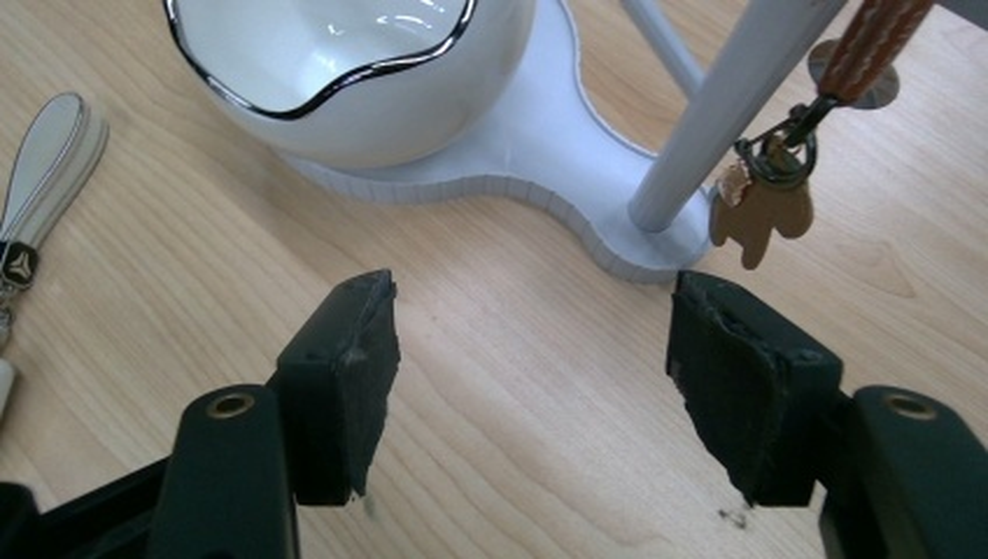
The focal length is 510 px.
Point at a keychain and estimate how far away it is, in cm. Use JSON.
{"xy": [64, 145], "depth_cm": 21.7}
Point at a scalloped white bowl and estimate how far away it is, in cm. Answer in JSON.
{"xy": [355, 80], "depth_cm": 14.8}
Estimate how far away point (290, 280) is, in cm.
21.6
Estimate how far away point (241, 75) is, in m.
0.203
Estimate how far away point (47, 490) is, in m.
0.183
